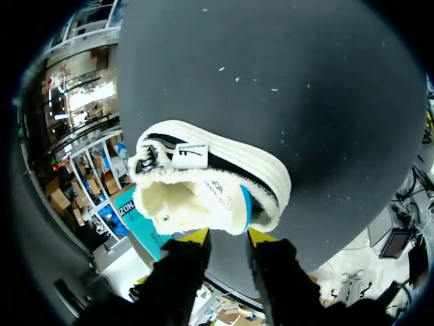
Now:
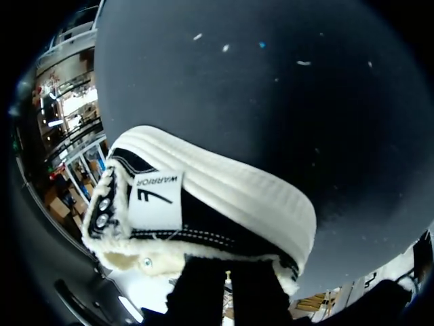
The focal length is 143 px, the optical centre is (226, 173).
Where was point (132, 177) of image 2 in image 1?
[170, 148]
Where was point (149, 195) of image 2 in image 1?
[187, 152]
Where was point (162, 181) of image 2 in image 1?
[195, 146]
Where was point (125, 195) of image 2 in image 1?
[166, 156]
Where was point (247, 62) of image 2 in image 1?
[246, 86]
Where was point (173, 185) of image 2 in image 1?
[203, 148]
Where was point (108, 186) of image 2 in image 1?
[148, 155]
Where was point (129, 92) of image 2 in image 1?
[162, 93]
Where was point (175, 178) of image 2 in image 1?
[204, 145]
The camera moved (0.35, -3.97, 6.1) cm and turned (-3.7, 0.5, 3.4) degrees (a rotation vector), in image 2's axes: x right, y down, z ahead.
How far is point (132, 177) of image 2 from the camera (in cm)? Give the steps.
In image 1: (170, 148)
Lens distortion: too large to triangulate
Depth by eye ≈ 9.0 cm
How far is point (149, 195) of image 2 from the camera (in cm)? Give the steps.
In image 1: (187, 152)
Lens distortion: too large to triangulate
Depth by eye ≈ 7.2 cm
